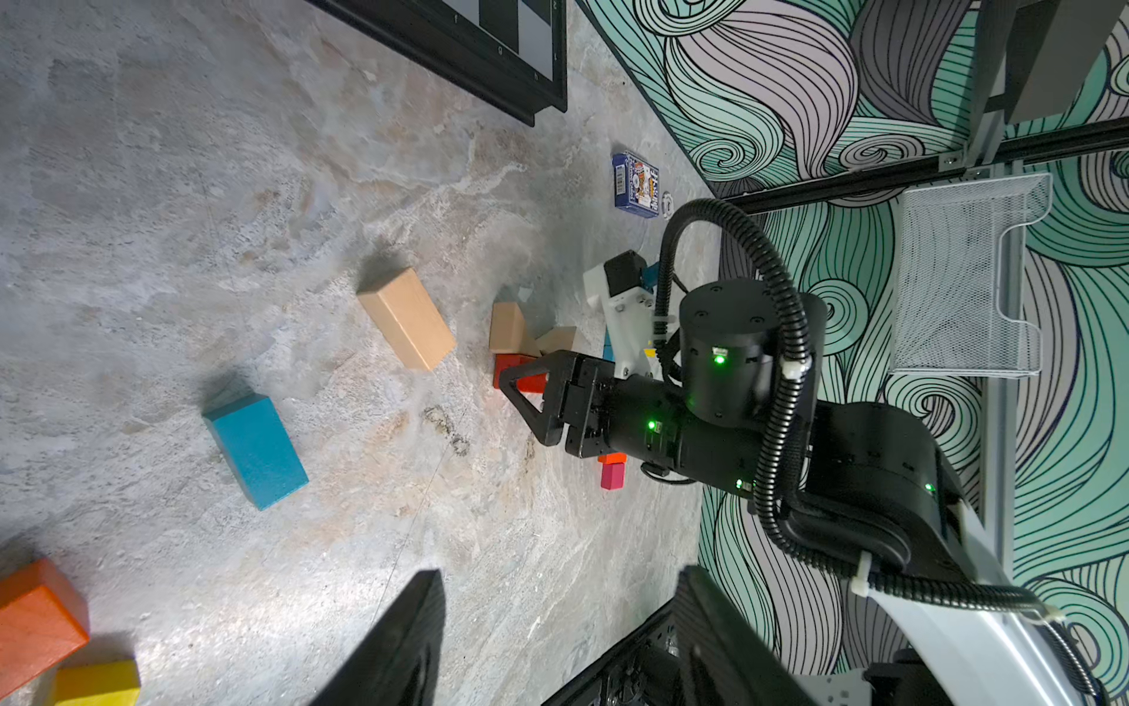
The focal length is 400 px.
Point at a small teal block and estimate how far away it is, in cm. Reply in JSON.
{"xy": [244, 425], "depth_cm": 19.5}
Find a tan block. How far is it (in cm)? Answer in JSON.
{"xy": [397, 305], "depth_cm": 24.9}
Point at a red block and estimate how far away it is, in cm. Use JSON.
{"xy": [531, 383], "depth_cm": 34.1}
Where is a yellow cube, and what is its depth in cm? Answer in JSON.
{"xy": [112, 682], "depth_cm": 16.7}
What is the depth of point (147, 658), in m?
0.188
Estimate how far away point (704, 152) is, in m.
0.716
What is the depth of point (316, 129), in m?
0.237
